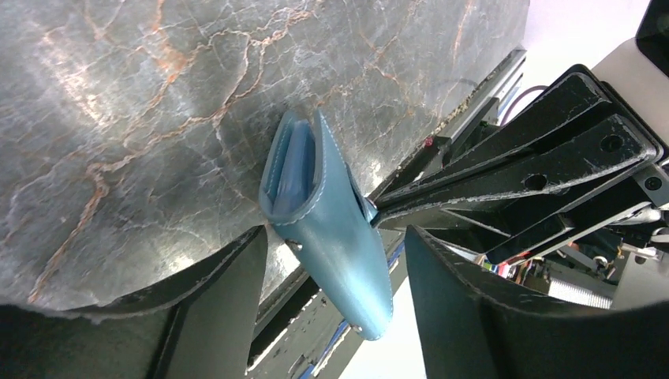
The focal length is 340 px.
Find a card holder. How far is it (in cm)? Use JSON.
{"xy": [316, 208], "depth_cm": 12.0}
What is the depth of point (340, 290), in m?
0.147
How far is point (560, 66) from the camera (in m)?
0.627
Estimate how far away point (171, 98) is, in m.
0.124
